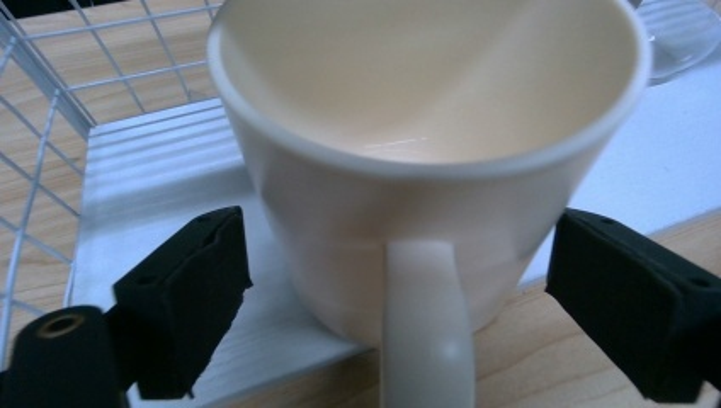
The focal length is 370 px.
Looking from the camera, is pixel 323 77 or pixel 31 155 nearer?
pixel 323 77

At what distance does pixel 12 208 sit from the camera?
18.1 cm

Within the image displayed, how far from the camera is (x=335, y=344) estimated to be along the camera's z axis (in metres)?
0.126

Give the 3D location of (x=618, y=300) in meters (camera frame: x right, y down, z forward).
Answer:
(0.050, 0.019, 0.071)

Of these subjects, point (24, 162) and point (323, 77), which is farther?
point (24, 162)

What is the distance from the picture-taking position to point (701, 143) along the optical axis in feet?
0.568

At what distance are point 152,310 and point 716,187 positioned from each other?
21.4 centimetres

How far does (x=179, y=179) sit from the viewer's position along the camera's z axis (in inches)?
6.65

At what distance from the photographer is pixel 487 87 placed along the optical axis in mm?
120

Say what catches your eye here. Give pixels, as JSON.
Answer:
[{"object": "cream mug", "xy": [408, 153]}]

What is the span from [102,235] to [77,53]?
180 mm

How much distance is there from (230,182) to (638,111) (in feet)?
0.672

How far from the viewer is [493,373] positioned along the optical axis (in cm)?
13.3

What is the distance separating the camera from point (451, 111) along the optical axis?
0.131 meters

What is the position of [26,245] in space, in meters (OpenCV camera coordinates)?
(-0.154, 0.019, 0.169)

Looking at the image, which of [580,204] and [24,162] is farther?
[24,162]

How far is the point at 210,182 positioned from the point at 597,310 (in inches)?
5.98

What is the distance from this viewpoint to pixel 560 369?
133mm
